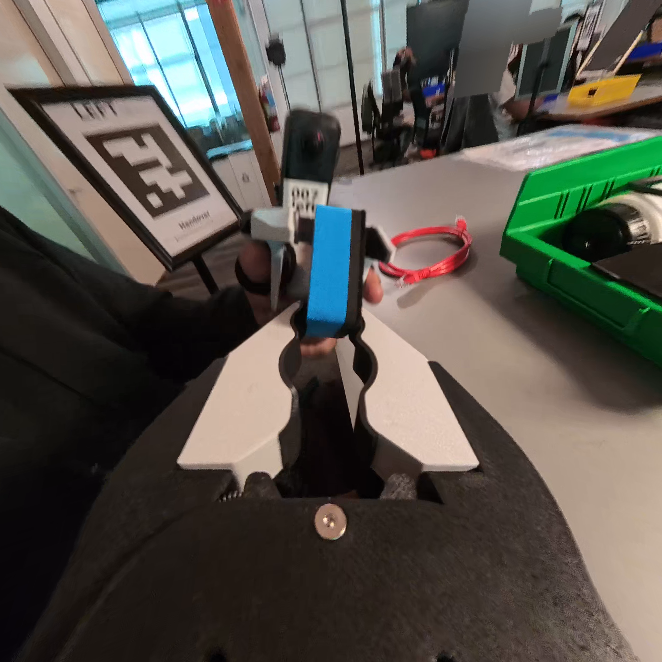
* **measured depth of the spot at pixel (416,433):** 7cm.
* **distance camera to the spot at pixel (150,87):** 55cm.
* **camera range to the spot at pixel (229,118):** 456cm.
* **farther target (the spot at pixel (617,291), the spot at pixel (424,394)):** The spot at pixel (617,291).
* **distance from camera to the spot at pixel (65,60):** 213cm.
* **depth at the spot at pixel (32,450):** 18cm.
